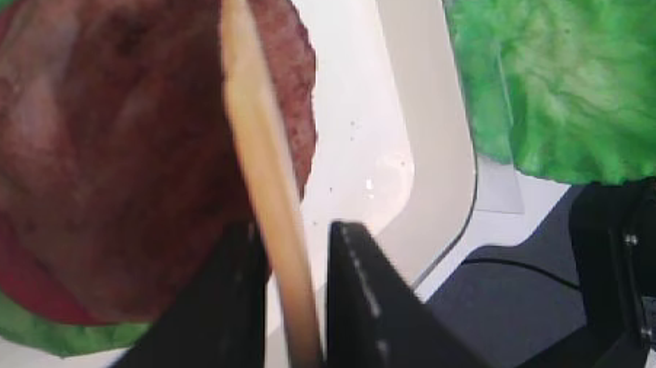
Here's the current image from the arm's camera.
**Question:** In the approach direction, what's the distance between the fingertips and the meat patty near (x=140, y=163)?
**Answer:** 27 mm.

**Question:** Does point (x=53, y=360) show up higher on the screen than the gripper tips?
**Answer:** No.

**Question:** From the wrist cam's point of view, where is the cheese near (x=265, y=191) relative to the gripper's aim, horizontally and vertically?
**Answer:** Left 5 mm, up 17 mm.

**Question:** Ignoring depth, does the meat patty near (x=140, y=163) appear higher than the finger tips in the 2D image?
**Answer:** Yes.

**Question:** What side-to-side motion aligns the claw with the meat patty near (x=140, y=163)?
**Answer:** Left 32 mm.

